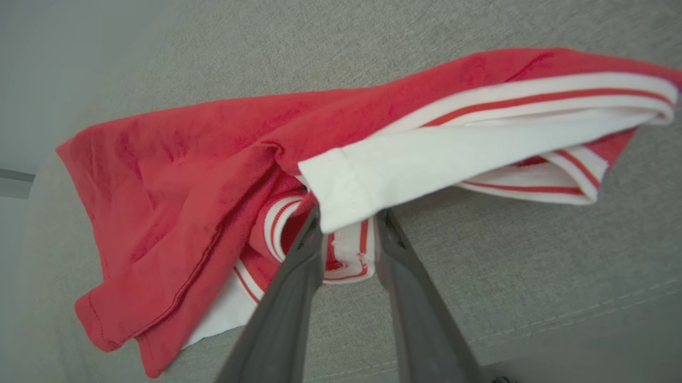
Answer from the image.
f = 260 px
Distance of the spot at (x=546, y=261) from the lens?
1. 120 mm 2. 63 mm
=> 1. 120 mm
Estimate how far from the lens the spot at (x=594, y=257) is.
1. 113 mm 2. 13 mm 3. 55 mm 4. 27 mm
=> 1. 113 mm
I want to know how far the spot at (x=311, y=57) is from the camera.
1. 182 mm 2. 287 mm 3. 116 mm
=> 1. 182 mm
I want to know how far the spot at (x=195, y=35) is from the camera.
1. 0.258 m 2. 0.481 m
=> 1. 0.258 m
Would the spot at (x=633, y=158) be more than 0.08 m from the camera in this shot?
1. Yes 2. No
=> 1. Yes
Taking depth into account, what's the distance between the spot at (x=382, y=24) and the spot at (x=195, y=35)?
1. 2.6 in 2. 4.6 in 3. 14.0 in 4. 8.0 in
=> 4. 8.0 in
